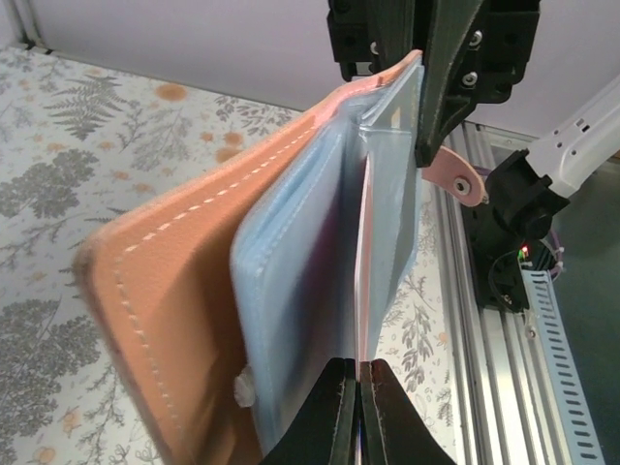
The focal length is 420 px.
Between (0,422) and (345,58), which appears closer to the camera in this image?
(345,58)

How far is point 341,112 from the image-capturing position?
4.15 inches

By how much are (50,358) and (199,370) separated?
1.341 ft

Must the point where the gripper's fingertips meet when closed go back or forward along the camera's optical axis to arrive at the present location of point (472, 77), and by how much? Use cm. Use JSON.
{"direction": "forward", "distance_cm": 9.7}

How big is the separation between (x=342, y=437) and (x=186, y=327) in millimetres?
30

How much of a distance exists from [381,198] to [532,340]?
18.45 inches

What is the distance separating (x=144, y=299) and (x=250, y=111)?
0.67 metres

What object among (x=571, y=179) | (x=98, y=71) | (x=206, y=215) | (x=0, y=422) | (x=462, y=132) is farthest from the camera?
(x=462, y=132)

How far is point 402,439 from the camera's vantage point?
0.189 ft

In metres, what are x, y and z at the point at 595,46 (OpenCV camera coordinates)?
(0.472, -0.307, 0.643)

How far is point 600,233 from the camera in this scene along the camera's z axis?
633 mm

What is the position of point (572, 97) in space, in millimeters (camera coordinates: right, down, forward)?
(476, -246, 712)

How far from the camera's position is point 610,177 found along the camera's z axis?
0.74m

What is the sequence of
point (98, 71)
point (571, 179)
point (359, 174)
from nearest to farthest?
point (359, 174)
point (571, 179)
point (98, 71)

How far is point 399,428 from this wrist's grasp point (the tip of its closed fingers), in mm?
35

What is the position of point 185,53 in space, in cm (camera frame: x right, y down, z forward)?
(-21.4, -31.1, 74.9)

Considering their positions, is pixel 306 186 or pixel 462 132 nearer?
pixel 306 186

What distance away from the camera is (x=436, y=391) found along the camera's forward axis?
0.44 meters

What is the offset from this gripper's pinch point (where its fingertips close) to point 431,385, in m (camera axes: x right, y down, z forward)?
(0.121, 0.131, 0.348)

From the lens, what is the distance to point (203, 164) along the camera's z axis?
0.60 meters

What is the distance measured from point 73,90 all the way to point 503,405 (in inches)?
28.40

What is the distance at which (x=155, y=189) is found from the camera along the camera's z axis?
0.56 metres

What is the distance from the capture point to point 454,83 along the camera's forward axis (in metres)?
0.19

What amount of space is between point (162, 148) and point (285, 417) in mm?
572

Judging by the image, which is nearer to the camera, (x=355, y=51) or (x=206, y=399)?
(x=206, y=399)

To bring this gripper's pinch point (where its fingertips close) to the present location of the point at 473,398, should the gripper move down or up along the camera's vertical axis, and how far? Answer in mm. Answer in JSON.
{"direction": "down", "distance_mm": 147}

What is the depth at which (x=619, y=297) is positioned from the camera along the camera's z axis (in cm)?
55.3
